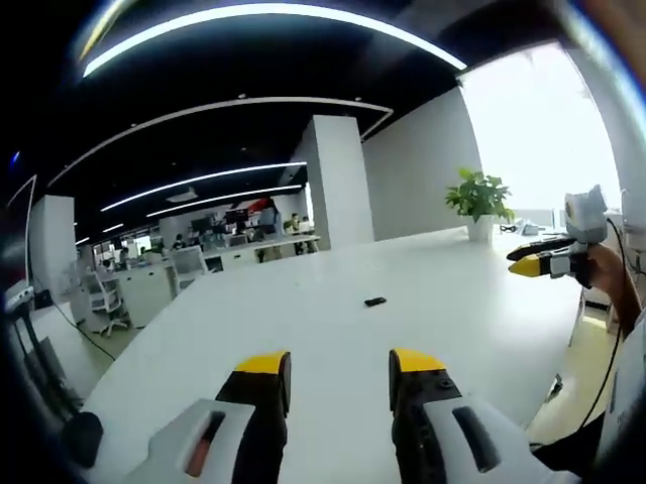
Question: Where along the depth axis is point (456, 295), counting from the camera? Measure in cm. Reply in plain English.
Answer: Estimated at 37.7 cm.

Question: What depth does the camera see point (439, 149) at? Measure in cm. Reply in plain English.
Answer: That's 223.8 cm.

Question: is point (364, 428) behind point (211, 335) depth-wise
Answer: No.

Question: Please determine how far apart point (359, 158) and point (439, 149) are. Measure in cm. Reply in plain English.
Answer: approx 114.1 cm

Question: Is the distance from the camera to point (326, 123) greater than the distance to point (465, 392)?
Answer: Yes.

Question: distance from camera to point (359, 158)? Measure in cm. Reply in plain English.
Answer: It's about 285.3 cm away.

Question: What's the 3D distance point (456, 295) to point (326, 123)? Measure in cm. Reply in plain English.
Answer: Close to 295.1 cm.

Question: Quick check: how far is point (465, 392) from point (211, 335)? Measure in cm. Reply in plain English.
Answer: The distance is about 42.3 cm.

